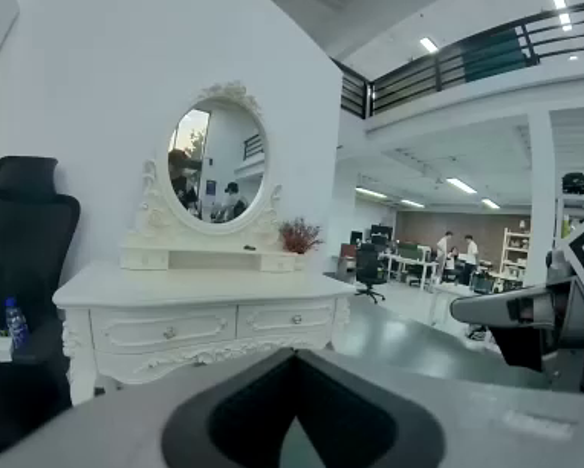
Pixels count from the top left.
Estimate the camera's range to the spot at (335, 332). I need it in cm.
87.6
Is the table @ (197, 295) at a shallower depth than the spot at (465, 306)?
no
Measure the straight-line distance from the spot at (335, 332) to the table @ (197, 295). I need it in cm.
56.4
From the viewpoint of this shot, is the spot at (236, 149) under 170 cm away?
yes
